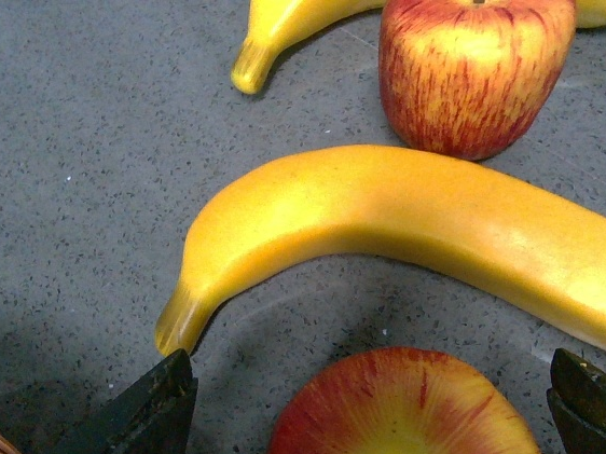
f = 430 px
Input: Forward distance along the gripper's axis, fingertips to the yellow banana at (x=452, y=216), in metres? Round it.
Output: approximately 0.05 m
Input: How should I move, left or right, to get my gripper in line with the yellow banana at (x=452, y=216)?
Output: right
